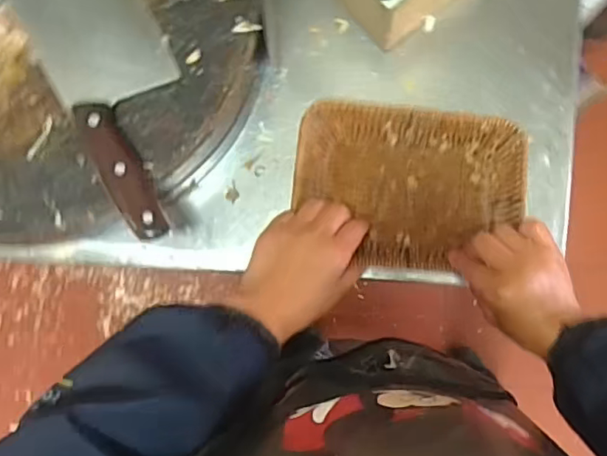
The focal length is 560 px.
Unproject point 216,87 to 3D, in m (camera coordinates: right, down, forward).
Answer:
(-0.066, -0.115, 0.495)

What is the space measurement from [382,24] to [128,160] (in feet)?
0.784

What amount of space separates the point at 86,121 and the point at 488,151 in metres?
0.341

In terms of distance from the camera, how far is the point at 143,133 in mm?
496

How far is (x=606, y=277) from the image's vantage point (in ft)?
5.442

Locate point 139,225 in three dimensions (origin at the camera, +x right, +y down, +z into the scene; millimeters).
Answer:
(-122, 0, 473)

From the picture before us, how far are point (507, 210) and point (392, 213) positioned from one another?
108mm

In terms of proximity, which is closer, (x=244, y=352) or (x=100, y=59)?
(x=244, y=352)

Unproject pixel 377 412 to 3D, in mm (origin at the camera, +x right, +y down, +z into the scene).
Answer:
(43, 105, 309)

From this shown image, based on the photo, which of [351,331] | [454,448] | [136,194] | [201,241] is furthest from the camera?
[351,331]

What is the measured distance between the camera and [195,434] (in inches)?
13.19

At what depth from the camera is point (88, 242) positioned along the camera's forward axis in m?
0.560

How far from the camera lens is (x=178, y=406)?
34.3 cm

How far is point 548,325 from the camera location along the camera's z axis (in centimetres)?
41.3

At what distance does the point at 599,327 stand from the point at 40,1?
0.513 m

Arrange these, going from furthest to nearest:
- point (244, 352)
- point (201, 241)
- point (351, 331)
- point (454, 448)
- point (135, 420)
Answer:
point (351, 331), point (201, 241), point (244, 352), point (135, 420), point (454, 448)

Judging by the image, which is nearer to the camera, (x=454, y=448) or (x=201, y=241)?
(x=454, y=448)

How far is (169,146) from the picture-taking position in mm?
494

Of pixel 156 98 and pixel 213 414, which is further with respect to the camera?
pixel 156 98

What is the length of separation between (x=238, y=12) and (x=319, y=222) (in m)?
0.197

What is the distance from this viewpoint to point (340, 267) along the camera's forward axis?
0.439 m

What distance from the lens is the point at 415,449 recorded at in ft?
0.849

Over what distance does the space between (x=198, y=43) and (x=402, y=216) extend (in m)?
0.228
